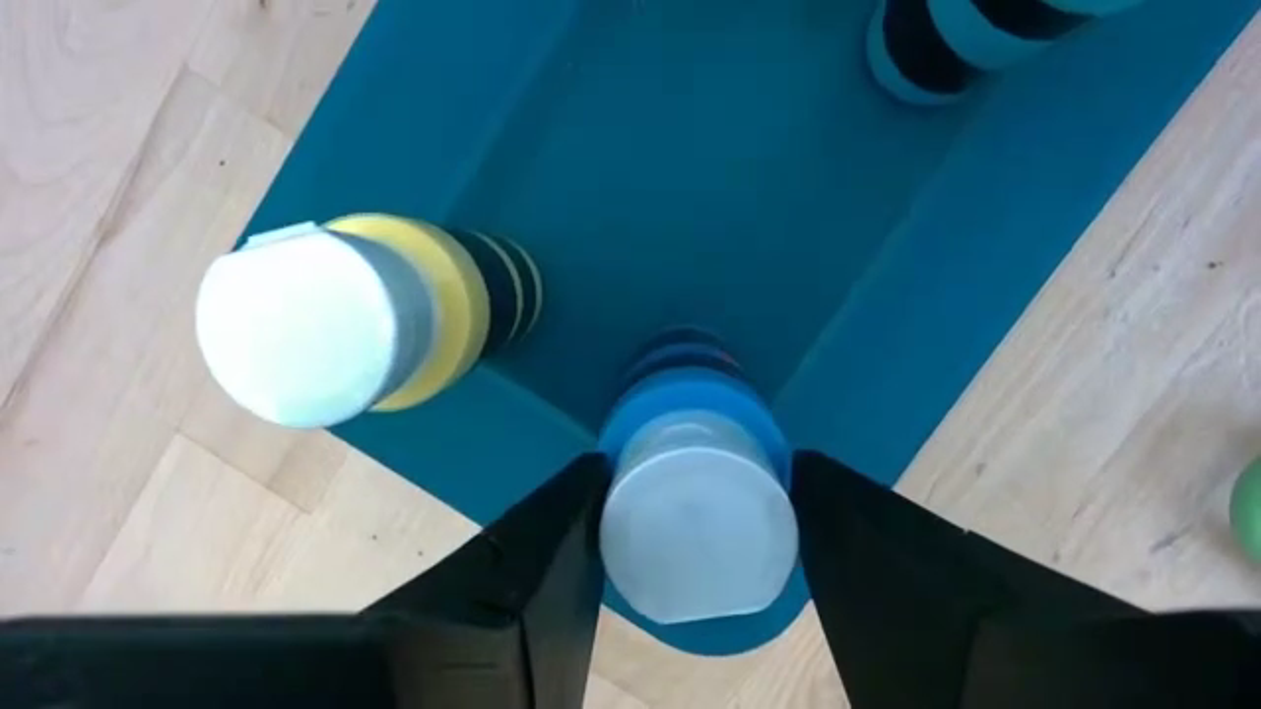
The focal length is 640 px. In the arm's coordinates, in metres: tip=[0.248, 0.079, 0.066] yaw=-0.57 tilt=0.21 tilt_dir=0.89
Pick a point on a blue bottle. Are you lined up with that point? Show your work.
Blue bottle: at (688, 491)
Going straight down, the gripper lands at: (694, 472)
Error right in the picture ~ -0.003 m
Error up in the picture ~ 0.005 m (as if seen from straight overhead; perspective puts the point's pixel below the landing spot)
Picture right, in the arm's axes = (cos(yaw), sin(yaw)) = (cos(-0.57), sin(-0.57)) = (0.842, -0.540)
Picture up, in the arm's axes = (-sin(yaw), cos(yaw)) = (0.540, 0.842)
Move = error right * picture right + error up * picture up = -0.003 * (0.842, -0.540) + 0.005 * (0.540, 0.842) = (0.000, 0.006) m
New position = tip + move = (0.248, 0.079) + (0.000, 0.006) = (0.248, 0.085) m
Distance to move = sqrt(0.000**2 + 0.006**2) = 0.006 m
Lined up (within 0.02 m)? 0.006 < 0.02, so yes
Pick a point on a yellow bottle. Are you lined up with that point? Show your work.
Yellow bottle: at (375, 314)
Going straight down, the gripper lands at: (694, 472)
Error right in the picture ~ -0.044 m
Error up in the picture ~ 0.029 m
Picture right, in the arm's axes = (cos(yaw), sin(yaw)) = (cos(-0.57), sin(-0.57)) = (0.842, -0.540)
Picture up, in the arm's axes = (-sin(yaw), cos(yaw)) = (0.540, 0.842)
Move = error right * picture right + error up * picture up = -0.044 * (0.842, -0.540) + 0.029 * (0.540, 0.842) = (-0.021, 0.048) m
New position = tip + move = (0.248, 0.079) + (-0.021, 0.048) = (0.227, 0.127) m
Distance to move = sqrt((-0.021)**2 + 0.048**2) = 0.052 m
Lined up (within 0.02 m)? 0.052 >= 0.02, so no
